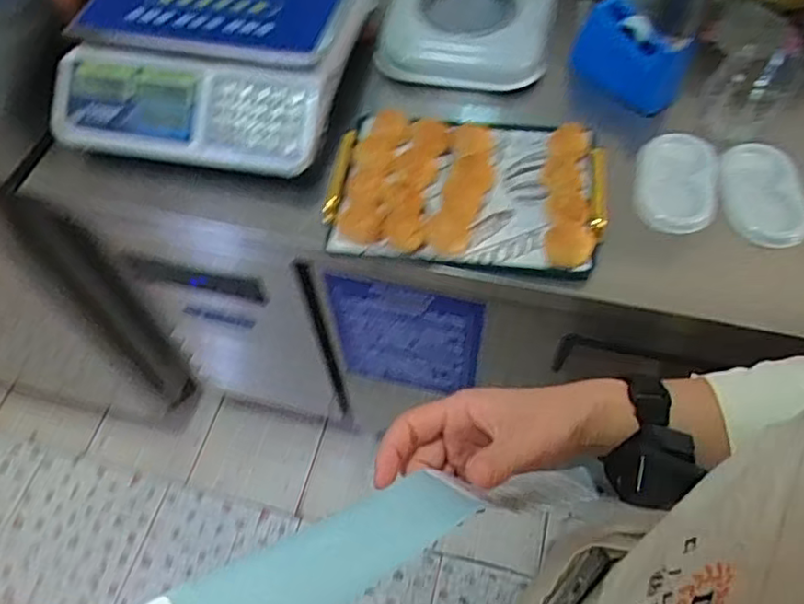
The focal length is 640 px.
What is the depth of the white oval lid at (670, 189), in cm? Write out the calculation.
Endpoints: (676, 132), (676, 235)
Actual size ≈ 12.4 cm
Size in the image = 235 - 132 = 103 px
Distance = focal length · actual size / size in the image = 640 · 12.4 / 103 = 77.0 cm
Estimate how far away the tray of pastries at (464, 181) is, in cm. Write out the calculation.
Endpoints: (327, 184), (607, 204)
Actual size ≈ 33.2 cm
Size in the image = √((607 - 327)² + (204 - 184)²) = 281 px
Distance = focal length · actual size / size in the image = 640 · 33.2 / 281 = 75.6 cm
